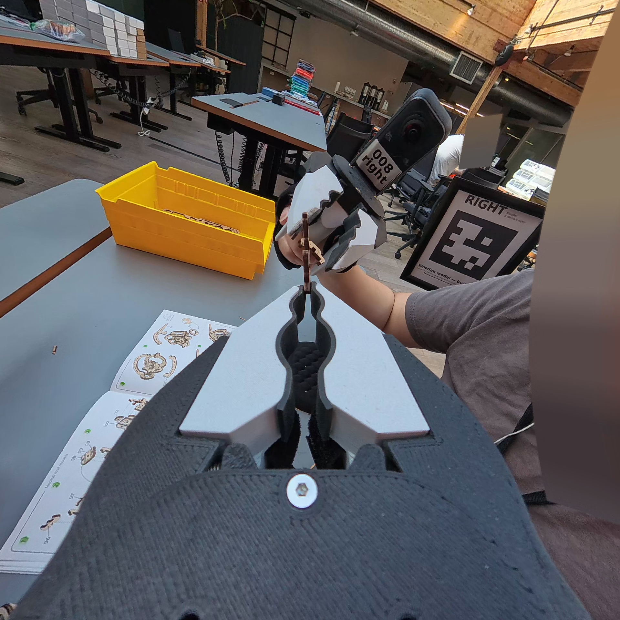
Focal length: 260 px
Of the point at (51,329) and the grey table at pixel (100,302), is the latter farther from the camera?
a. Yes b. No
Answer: a. Yes
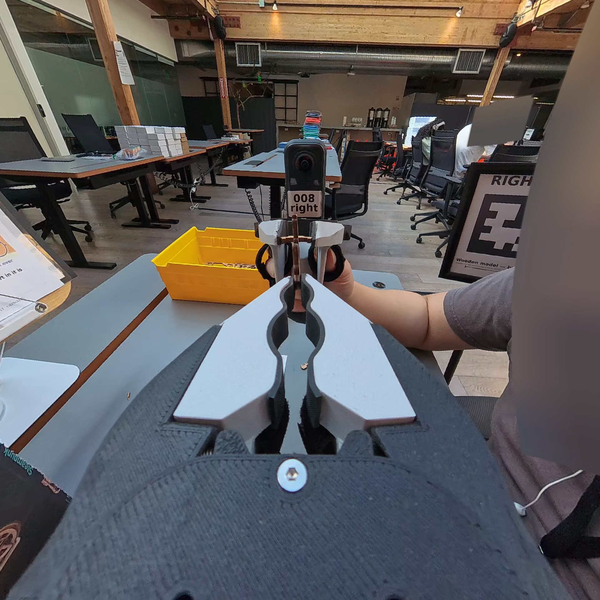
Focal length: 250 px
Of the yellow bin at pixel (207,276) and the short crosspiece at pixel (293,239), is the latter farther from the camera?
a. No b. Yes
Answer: a. No
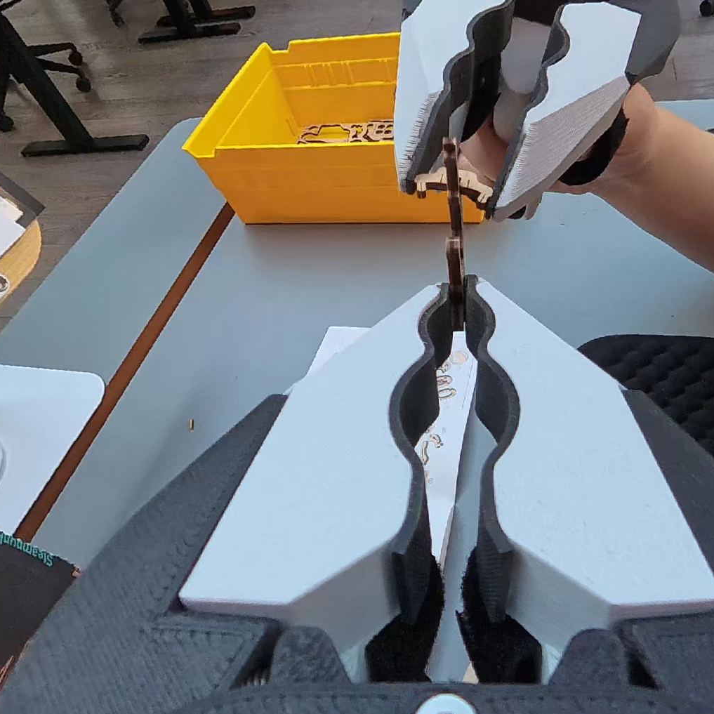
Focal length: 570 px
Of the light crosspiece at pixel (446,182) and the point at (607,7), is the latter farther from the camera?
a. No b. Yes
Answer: b. Yes
